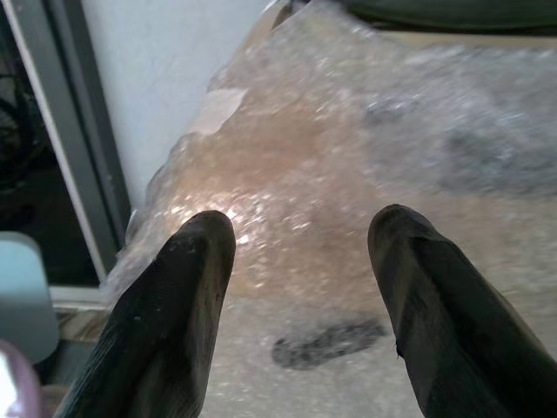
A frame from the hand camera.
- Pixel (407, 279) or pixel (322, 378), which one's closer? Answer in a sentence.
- From the camera's viewpoint, the closer of pixel (322, 378) and pixel (407, 279) is pixel (407, 279).
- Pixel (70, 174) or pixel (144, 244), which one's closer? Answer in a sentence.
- From the camera's viewpoint, the closer of pixel (144, 244) and pixel (70, 174) is pixel (144, 244).
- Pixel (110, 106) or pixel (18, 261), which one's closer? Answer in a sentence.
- From the camera's viewpoint, the closer of pixel (18, 261) and pixel (110, 106) is pixel (18, 261).
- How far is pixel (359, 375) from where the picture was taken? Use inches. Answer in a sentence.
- The distance from the camera to pixel (359, 375) comes out to 6.5 in.
